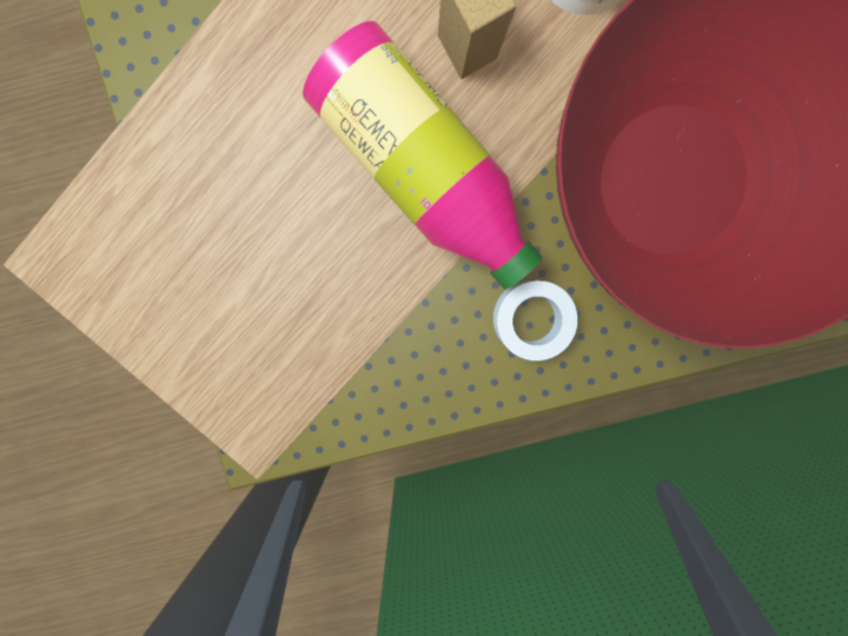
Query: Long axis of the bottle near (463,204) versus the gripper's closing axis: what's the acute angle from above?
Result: roughly 48°
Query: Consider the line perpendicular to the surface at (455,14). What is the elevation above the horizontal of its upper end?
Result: roughly 1°
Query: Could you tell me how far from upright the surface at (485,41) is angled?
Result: roughly 0°
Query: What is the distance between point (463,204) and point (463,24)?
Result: roughly 0.09 m
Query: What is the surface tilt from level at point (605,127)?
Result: roughly 47°
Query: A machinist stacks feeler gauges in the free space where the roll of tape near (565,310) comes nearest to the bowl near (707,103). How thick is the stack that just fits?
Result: roughly 0.03 m
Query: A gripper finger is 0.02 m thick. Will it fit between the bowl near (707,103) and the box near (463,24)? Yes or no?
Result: yes
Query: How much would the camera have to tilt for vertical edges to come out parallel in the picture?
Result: roughly 84°
